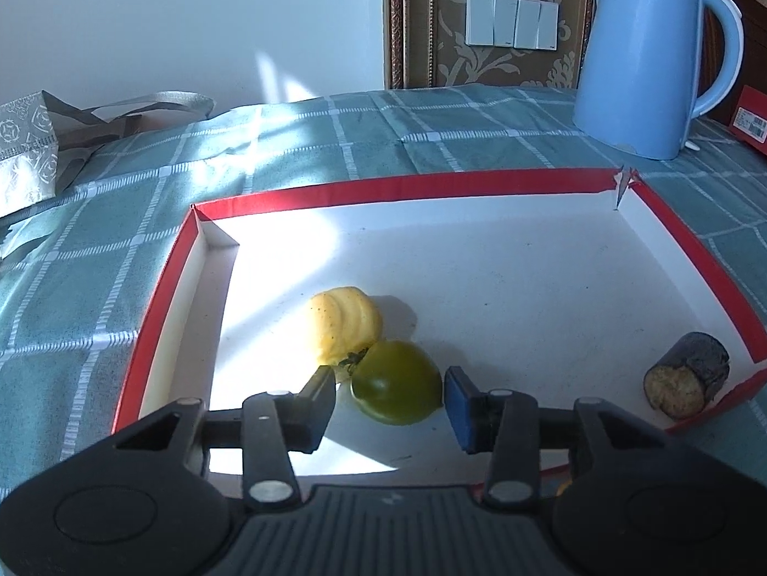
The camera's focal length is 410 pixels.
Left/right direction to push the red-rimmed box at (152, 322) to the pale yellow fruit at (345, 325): right.
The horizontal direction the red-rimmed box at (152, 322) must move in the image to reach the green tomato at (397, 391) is right.
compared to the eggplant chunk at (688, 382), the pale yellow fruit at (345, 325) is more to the left in this shot.
